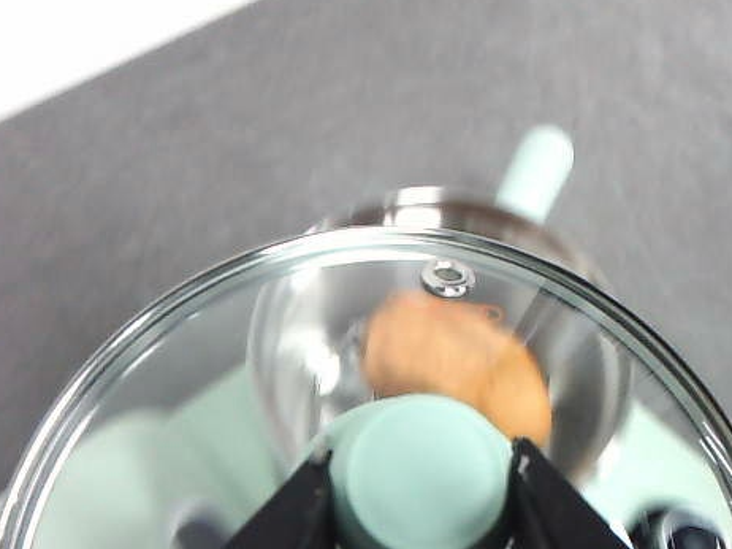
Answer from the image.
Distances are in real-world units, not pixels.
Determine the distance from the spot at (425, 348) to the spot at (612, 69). about 49.7 centimeters
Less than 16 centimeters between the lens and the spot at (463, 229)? no
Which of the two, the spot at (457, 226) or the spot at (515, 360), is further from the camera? the spot at (457, 226)
